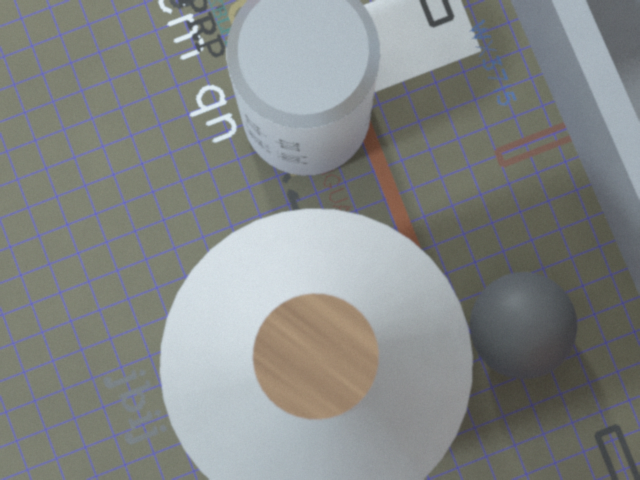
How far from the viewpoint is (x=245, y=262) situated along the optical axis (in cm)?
48.2

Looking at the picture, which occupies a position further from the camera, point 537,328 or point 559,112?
point 559,112

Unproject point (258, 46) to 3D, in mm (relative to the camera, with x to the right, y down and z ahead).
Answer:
(-21, -66, 608)

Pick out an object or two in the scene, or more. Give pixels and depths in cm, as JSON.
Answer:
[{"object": "bottle", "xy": [316, 354], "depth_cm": 42.1}, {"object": "ball", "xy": [523, 325], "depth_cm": 69.0}]

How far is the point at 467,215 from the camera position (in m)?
0.737

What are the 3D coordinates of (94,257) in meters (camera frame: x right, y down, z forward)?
(-0.093, 0.007, 0.735)

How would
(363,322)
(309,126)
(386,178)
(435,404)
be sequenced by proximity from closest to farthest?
(363,322) < (435,404) < (309,126) < (386,178)

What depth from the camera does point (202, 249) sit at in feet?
2.414

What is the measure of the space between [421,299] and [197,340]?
0.202 ft

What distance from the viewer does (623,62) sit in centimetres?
74.0

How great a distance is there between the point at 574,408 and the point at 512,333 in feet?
0.193

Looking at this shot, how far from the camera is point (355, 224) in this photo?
49.6 cm

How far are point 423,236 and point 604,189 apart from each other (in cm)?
7.7

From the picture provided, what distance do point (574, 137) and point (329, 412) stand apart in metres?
0.339

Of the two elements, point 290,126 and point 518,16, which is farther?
point 518,16

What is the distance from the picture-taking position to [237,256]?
0.488 metres

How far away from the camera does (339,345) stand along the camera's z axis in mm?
421

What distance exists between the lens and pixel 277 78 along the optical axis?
60.7 centimetres
